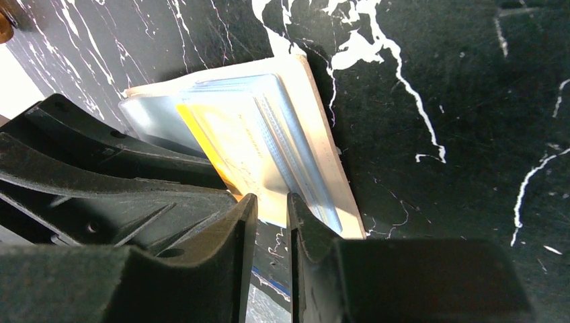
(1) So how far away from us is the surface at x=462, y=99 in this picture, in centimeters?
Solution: 8.3 centimeters
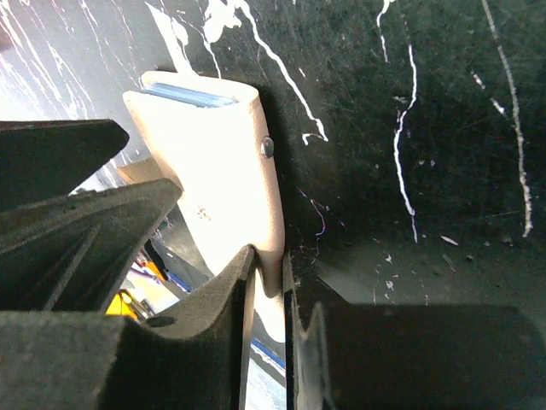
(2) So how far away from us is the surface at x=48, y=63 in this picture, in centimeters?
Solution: 25.8 centimeters
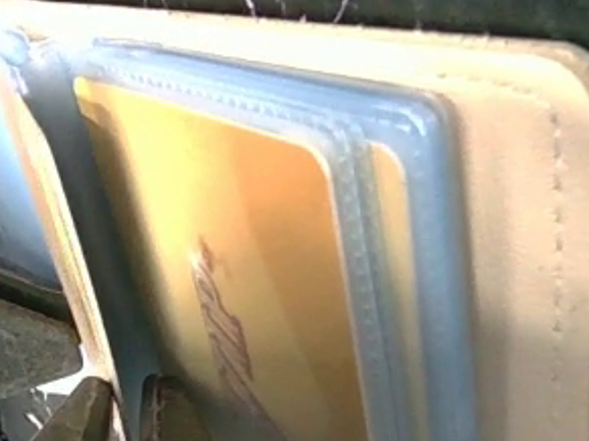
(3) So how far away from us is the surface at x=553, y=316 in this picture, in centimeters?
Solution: 8.5 centimeters
